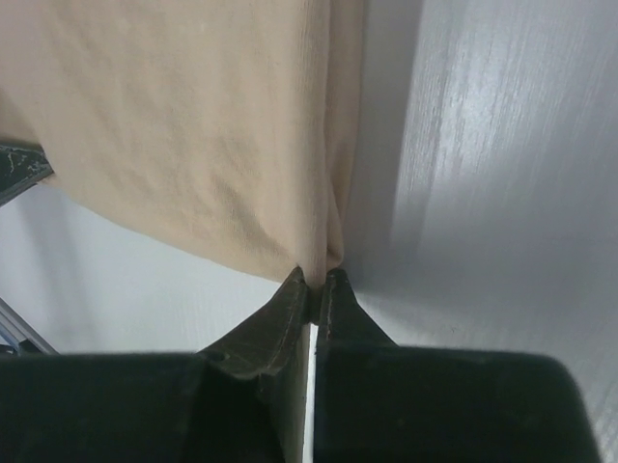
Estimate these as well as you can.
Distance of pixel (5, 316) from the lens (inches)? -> 21.2
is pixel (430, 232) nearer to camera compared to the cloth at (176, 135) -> yes
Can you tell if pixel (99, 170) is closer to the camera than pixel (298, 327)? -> no
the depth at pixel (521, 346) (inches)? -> 4.5
